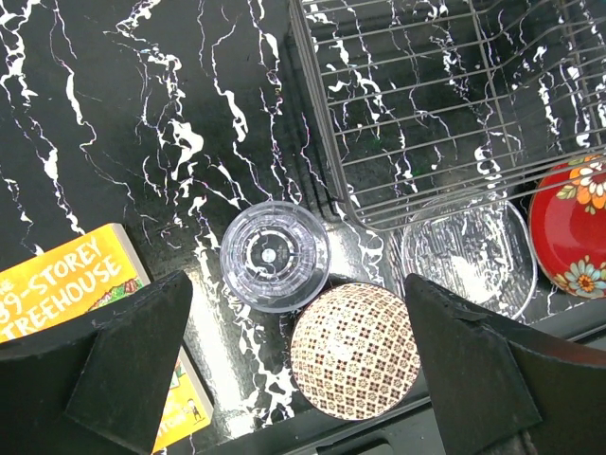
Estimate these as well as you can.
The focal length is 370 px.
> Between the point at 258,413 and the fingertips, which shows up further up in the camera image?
the fingertips
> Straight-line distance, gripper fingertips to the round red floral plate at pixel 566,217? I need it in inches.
15.4 in
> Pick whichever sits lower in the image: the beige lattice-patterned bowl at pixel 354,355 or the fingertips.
the beige lattice-patterned bowl at pixel 354,355
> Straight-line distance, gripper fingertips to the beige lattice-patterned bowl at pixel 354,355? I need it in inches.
6.9 in
